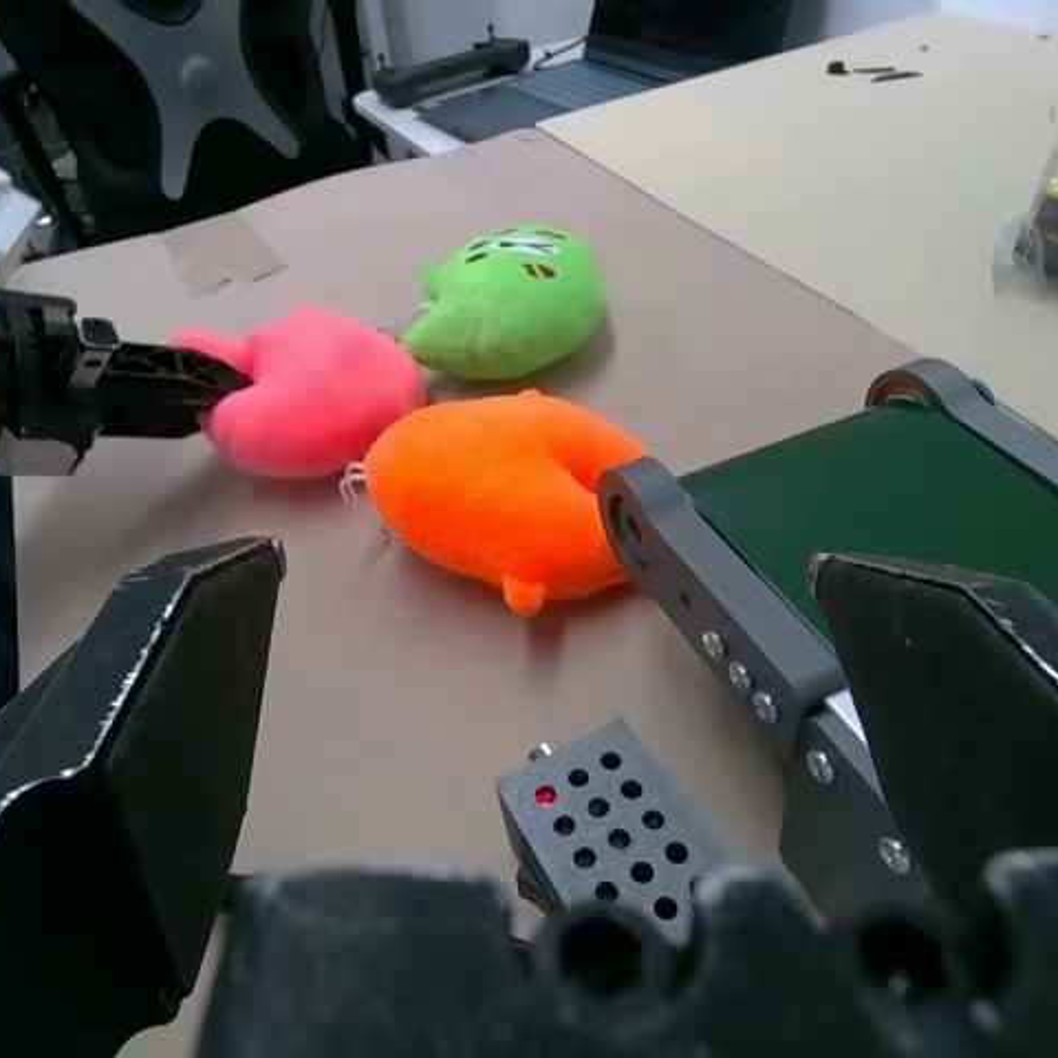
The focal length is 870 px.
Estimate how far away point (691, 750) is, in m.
0.27
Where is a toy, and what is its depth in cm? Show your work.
Location: (336, 380)
Endpoints: (213, 412), (417, 368)
Size in the image = √((417 - 213)² + (412 - 368)²) = 209 px
Actual size ≈ 8.9 cm
Distance from the camera = focal length × actual size / size in the image = 870 × 8.9 / 209 = 37.0 cm
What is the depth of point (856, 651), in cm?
9.4
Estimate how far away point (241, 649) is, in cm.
8.5
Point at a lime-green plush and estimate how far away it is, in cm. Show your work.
Location: (516, 296)
Endpoints: (402, 340), (598, 274)
Size in the image = √((598 - 402)² + (340 - 274)²) = 207 px
Actual size ≈ 10.1 cm
Distance from the camera = focal length × actual size / size in the image = 870 × 10.1 / 207 = 42.4 cm
